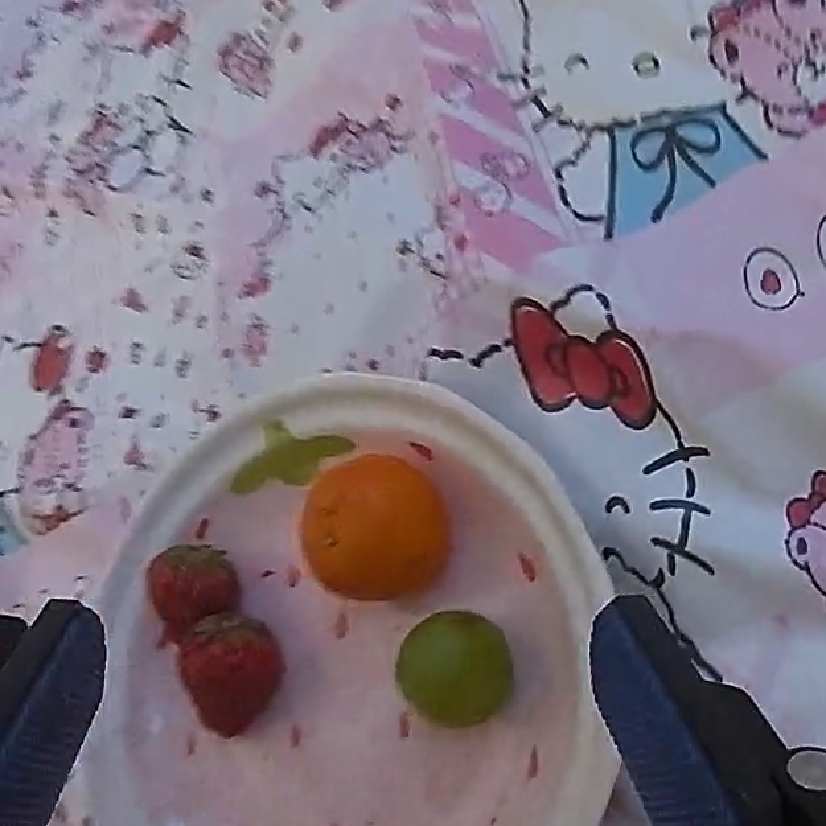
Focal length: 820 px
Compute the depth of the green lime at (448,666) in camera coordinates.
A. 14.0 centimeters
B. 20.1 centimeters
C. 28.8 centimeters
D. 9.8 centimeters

B

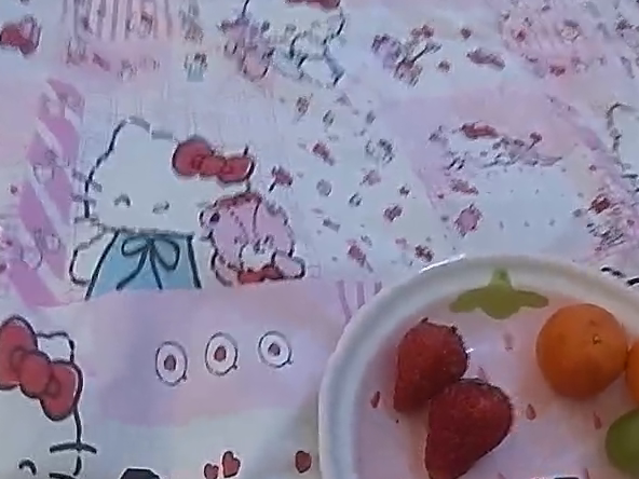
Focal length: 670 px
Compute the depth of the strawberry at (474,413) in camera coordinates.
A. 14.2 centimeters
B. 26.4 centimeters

B

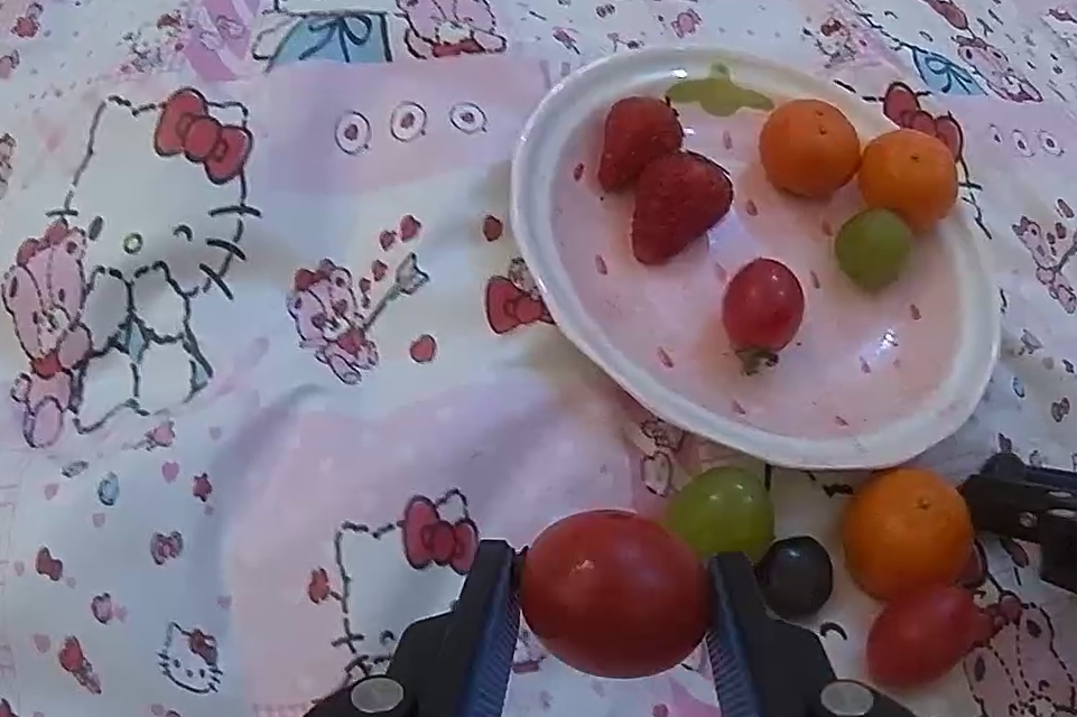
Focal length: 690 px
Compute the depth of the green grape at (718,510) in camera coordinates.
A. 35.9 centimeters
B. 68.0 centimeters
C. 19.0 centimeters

C

